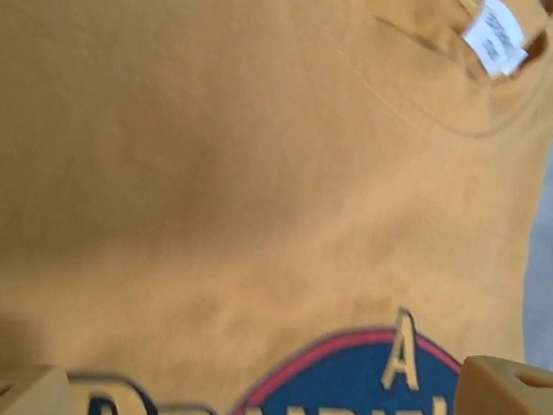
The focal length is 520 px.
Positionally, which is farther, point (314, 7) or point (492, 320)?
point (492, 320)

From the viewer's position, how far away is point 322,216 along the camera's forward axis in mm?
134

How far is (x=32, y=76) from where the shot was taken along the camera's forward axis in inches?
3.22

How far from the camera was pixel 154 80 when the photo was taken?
97mm

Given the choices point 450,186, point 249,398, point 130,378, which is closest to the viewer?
point 130,378

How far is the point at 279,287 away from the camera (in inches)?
5.13

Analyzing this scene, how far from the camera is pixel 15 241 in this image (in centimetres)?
8.3

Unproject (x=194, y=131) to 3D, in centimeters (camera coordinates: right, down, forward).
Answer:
(-1.7, -1.6, 10.5)

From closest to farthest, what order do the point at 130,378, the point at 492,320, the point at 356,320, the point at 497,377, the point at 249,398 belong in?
the point at 497,377, the point at 130,378, the point at 249,398, the point at 356,320, the point at 492,320

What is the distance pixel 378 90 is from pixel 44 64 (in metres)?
0.09

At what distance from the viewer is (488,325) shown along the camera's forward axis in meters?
0.20

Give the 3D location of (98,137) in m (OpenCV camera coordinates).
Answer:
(-0.032, -0.013, 0.092)

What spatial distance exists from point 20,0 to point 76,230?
1.53 inches

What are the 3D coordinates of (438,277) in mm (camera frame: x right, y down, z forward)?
(55, 24, 178)

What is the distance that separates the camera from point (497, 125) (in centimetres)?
19.6

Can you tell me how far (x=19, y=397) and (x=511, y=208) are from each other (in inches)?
7.75

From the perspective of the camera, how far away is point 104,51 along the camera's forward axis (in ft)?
0.29

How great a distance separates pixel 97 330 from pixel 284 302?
0.164 ft

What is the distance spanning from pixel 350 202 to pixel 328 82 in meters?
0.03

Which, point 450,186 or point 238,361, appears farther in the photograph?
point 450,186

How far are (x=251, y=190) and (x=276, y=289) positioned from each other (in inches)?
1.11

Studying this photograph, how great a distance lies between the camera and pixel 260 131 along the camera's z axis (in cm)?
11.7

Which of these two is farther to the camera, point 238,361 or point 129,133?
point 238,361
